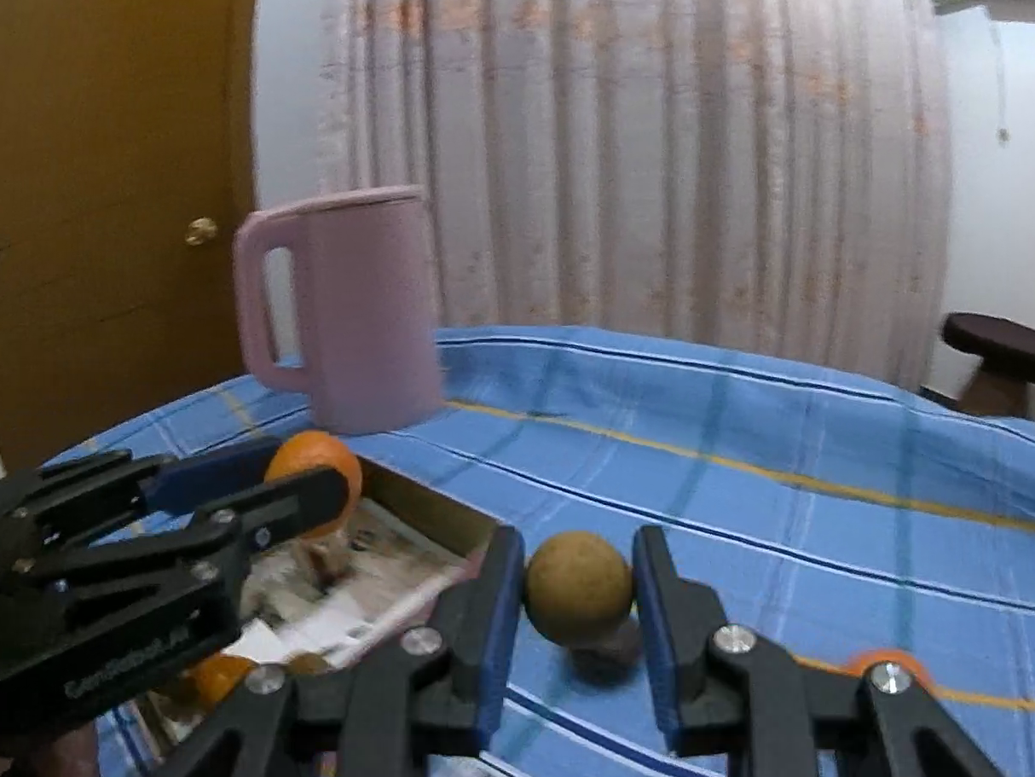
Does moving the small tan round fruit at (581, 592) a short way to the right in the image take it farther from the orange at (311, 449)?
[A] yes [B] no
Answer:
A
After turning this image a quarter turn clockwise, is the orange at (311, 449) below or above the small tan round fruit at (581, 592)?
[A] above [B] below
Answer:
A
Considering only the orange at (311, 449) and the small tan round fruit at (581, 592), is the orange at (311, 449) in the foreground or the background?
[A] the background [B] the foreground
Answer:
A
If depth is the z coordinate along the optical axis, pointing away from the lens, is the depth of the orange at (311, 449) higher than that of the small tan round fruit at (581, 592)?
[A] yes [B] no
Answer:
A
